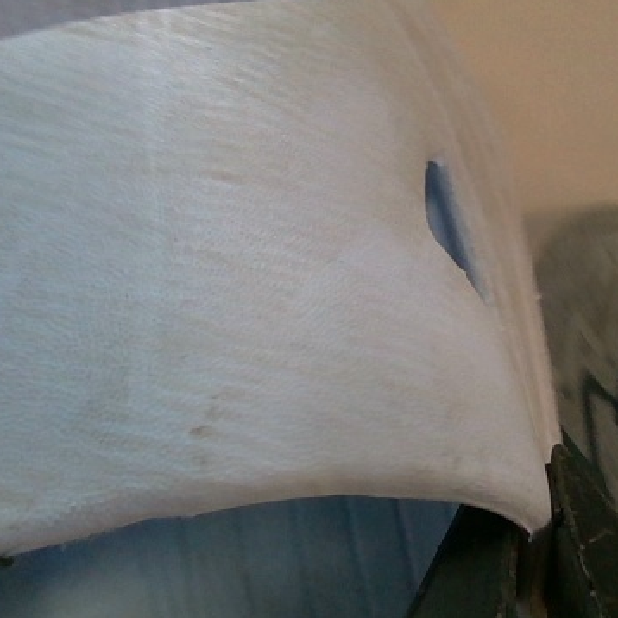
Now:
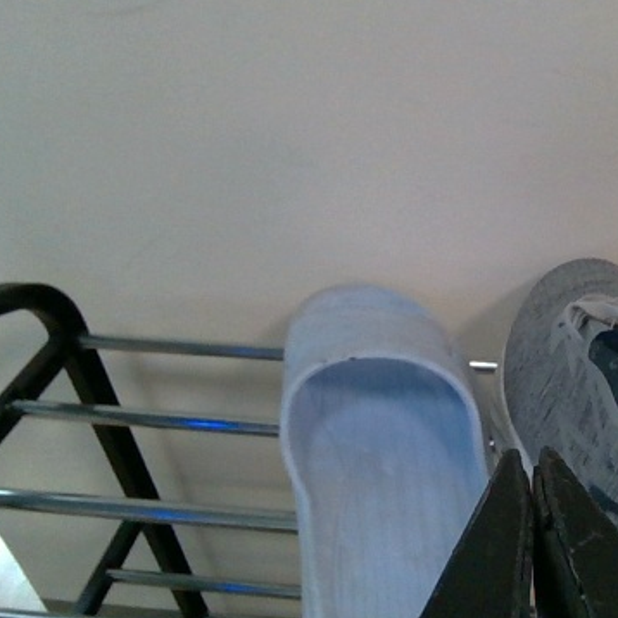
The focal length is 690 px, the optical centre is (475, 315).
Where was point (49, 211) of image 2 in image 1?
hidden
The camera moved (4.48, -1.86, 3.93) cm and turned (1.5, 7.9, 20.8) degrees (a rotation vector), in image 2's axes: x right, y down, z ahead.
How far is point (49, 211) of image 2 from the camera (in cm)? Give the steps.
Match in image 1: hidden, so can't triangulate
Depth ≈ 41.3 cm
